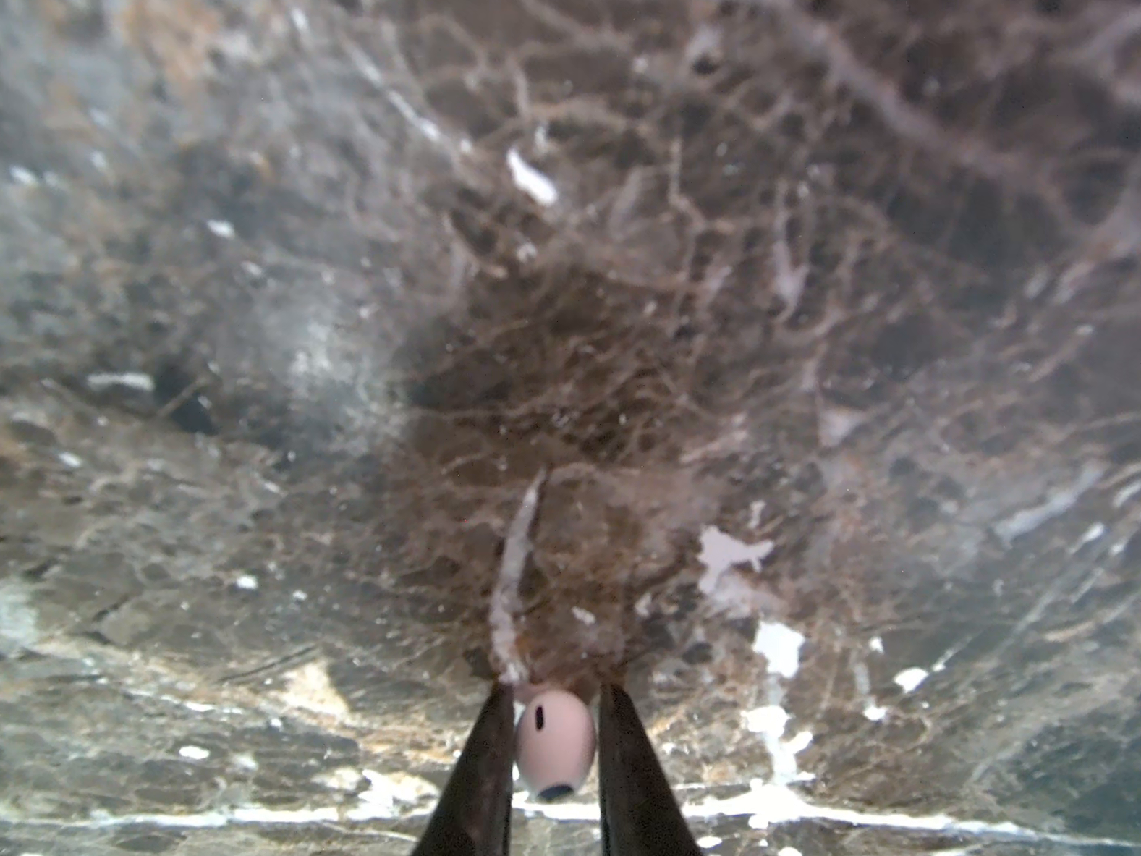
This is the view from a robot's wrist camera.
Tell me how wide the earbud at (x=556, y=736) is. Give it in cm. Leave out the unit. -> 1.4
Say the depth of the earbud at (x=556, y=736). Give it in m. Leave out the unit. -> 0.083
